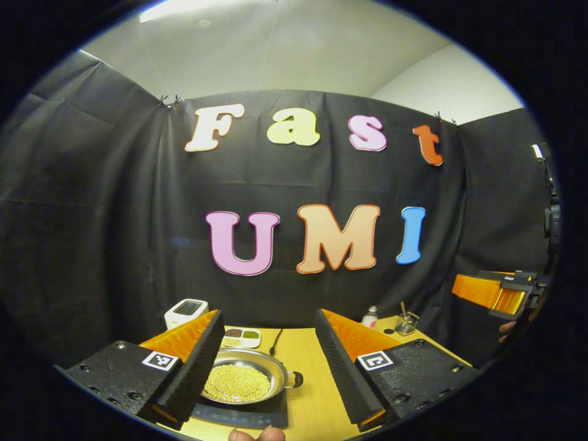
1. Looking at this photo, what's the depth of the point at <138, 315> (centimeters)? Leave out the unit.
60.8
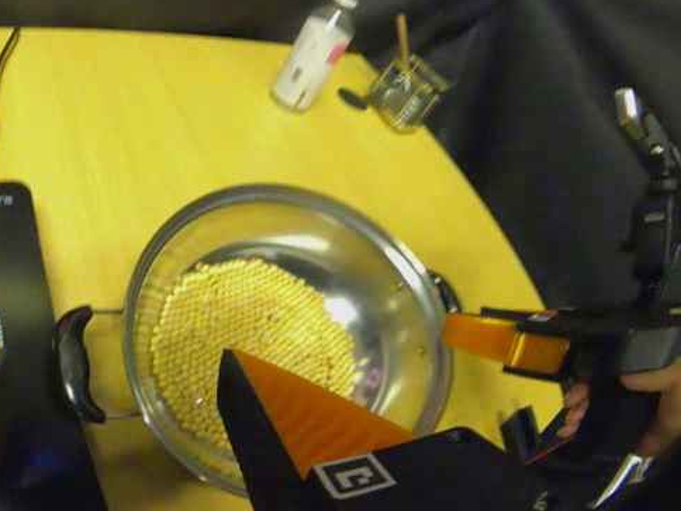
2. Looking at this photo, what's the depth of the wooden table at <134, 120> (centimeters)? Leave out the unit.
40.6
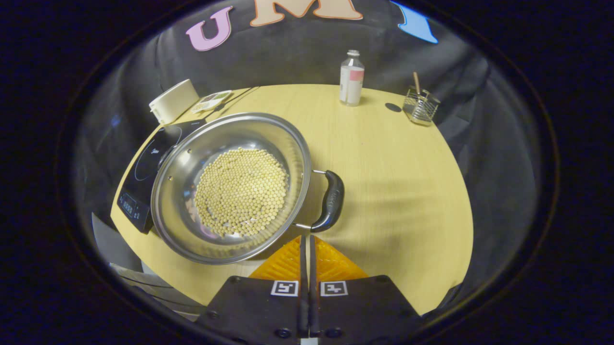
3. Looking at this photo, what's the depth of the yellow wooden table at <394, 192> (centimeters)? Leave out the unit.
23.4
